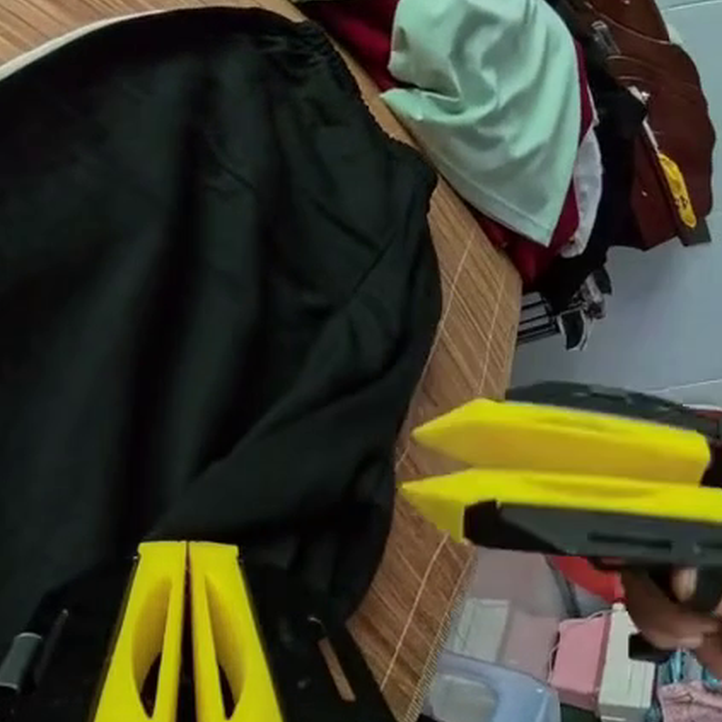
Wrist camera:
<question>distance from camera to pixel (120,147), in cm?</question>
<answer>15.3 cm</answer>
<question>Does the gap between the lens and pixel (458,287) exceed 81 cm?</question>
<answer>No</answer>
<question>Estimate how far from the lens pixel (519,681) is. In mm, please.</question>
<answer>547 mm</answer>
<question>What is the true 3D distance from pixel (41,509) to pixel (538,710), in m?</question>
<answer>0.646 m</answer>
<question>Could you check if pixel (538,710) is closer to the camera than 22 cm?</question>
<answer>No</answer>
